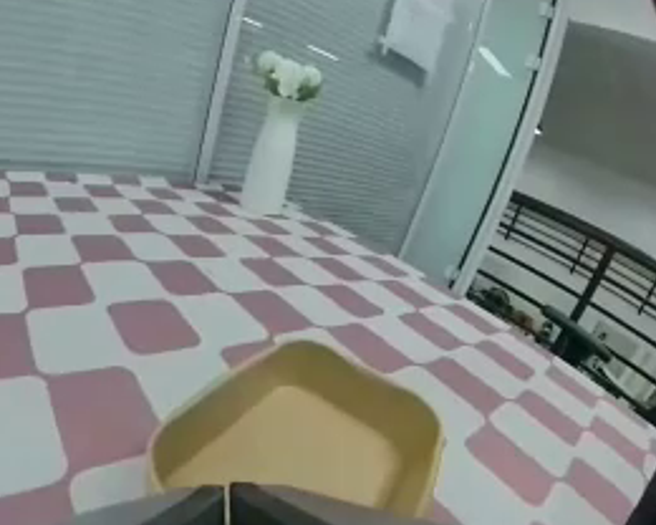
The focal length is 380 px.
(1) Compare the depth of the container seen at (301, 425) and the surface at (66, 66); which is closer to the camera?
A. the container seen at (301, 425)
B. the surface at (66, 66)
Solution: A
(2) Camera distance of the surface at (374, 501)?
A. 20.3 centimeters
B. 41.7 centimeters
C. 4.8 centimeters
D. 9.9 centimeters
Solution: A
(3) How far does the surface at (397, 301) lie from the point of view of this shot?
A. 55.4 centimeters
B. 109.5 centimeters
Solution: A
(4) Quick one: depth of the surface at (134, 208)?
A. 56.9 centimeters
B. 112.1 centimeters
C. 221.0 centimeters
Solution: A
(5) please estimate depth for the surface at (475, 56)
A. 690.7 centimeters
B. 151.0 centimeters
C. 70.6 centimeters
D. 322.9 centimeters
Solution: B
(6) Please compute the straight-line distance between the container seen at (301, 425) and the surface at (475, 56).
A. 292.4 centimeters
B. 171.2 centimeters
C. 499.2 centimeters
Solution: B
